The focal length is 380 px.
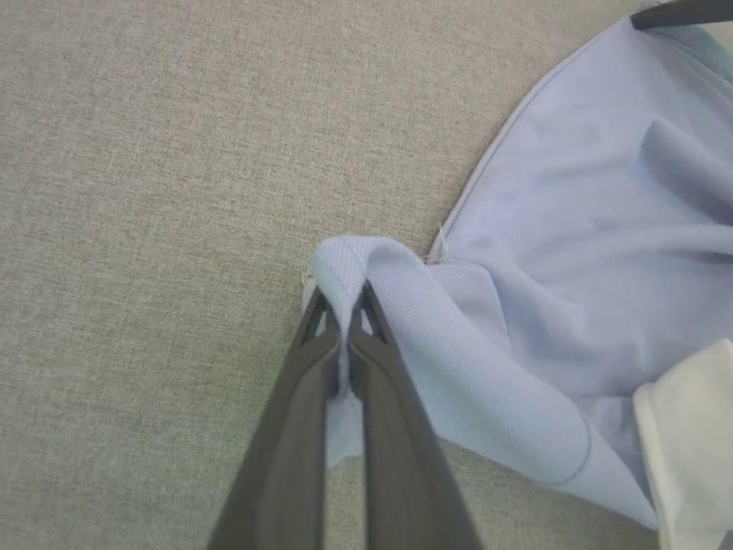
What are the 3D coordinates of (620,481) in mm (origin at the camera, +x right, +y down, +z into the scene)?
(89, 73, 138)

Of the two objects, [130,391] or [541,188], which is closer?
[130,391]

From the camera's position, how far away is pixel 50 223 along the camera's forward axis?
0.12m

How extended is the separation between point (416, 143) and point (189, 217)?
10.5 centimetres

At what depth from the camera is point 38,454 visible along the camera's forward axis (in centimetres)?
11.5

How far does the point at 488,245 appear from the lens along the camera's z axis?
161 millimetres

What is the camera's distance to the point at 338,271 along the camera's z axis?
0.09 meters

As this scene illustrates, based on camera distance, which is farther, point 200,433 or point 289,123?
point 289,123

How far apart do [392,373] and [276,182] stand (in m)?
0.10

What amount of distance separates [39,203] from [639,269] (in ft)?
0.86

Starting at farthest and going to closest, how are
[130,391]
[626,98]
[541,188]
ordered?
[626,98], [541,188], [130,391]

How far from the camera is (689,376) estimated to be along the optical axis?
0.16m

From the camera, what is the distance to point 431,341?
10.9 cm

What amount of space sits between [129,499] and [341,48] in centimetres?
20.8

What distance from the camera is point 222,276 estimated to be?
139 millimetres

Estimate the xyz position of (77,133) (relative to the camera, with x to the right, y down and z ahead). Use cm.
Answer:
(-11.5, -5.7, 13.3)

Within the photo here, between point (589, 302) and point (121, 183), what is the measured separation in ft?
0.67

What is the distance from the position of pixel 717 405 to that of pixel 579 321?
5.6 centimetres

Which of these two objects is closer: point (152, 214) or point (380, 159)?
point (152, 214)

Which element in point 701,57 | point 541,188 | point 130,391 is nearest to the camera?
point 130,391

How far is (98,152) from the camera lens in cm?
13.4

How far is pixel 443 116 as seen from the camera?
17.9 centimetres

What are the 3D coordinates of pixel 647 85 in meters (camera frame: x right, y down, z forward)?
(0.171, -0.115, 0.232)
